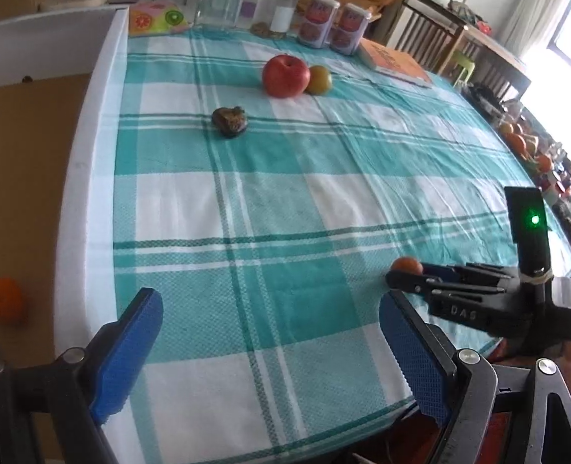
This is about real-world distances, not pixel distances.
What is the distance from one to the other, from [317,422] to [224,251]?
6.20 inches

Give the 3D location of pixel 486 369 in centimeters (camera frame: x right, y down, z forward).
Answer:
(5.8, 4.1, 6.9)

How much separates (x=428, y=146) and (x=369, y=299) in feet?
1.127

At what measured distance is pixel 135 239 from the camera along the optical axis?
23.1cm

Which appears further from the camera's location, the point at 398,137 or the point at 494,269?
the point at 398,137

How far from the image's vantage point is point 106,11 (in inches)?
10.21

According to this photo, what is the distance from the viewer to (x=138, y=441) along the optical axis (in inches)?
5.90

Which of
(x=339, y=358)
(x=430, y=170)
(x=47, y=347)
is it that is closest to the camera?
(x=47, y=347)

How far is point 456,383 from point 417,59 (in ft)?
8.438

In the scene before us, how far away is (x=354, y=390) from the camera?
218 millimetres

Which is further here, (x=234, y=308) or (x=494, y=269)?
(x=494, y=269)

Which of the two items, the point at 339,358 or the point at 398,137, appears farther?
the point at 398,137

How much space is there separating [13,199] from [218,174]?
0.687 feet

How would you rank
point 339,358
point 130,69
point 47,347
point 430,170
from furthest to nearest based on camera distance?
point 430,170 > point 130,69 > point 339,358 > point 47,347

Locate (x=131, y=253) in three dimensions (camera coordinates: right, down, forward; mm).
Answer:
(-122, 19, 223)

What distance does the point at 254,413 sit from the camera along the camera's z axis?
0.188 metres

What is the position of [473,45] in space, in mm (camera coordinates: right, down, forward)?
(1946, -1830, 2254)

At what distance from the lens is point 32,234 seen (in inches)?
7.55

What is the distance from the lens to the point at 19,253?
0.179 m

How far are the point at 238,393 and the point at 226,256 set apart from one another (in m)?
0.111

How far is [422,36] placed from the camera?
1886 millimetres

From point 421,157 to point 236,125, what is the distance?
0.302 metres

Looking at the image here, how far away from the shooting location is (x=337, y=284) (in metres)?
0.268
